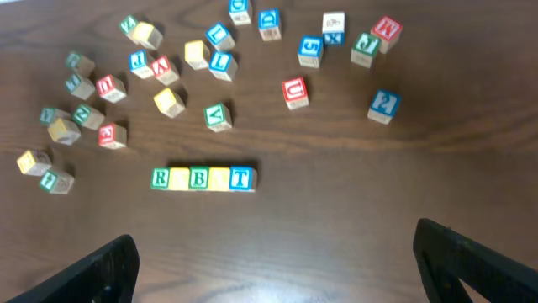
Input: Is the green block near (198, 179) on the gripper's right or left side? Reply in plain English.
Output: Left.
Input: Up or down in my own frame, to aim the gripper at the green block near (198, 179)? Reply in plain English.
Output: In the end effector's frame, pointing straight at the green block near (198, 179) requires the gripper to move down.
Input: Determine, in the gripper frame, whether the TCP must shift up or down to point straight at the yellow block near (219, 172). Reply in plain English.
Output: In the gripper frame, pointing straight at the yellow block near (219, 172) requires the gripper to move down.
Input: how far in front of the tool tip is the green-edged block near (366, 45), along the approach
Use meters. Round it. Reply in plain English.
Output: Still 0.32 meters.
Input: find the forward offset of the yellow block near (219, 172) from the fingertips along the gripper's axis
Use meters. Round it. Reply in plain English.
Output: I'd say 0.25 meters.
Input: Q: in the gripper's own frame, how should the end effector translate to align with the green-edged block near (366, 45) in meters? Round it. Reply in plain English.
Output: That's 0.13 meters to the right and 0.05 meters up.
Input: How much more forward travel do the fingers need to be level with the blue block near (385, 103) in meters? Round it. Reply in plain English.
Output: 0.26 meters along the approach axis.
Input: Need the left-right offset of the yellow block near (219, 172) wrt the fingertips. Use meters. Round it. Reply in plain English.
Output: It comes to 0.07 meters to the left.
